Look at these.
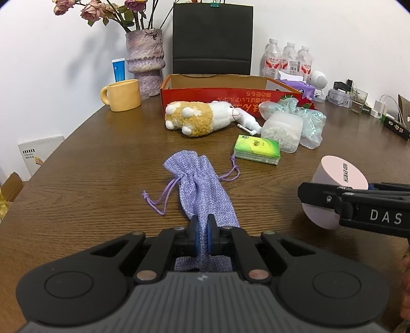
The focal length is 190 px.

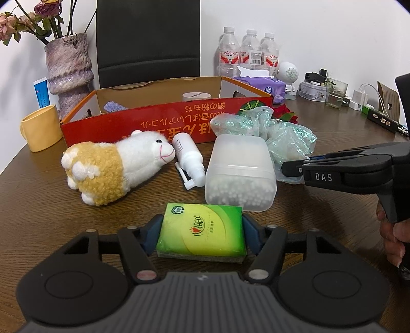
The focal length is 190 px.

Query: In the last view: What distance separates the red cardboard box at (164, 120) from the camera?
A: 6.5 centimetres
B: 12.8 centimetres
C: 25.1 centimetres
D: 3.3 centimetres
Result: C
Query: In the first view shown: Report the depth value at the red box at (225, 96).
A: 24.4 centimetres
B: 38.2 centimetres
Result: B
